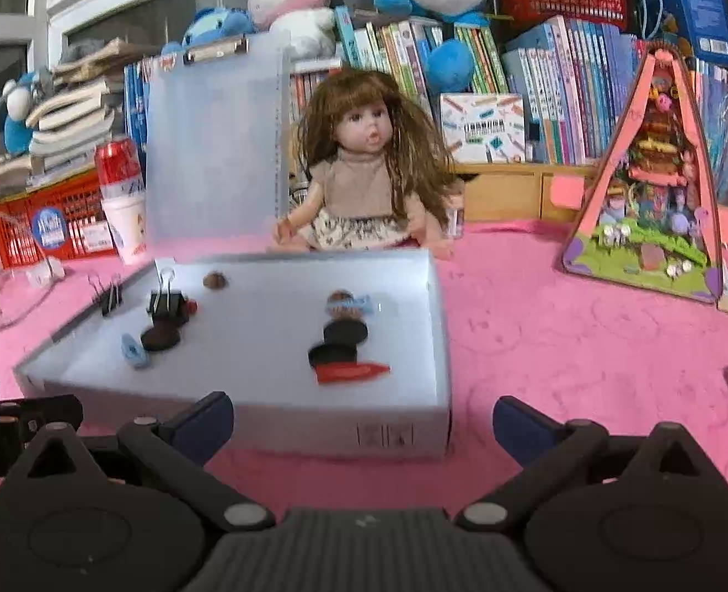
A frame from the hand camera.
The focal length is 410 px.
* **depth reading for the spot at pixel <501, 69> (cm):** 53.2
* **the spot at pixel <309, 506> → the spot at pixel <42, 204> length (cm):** 73.2
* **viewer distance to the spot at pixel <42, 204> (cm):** 56.5
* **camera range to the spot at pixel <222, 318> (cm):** 34.5
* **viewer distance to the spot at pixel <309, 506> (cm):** 17.5
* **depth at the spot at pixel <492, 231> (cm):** 54.4
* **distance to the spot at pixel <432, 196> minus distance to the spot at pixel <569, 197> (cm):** 7.6
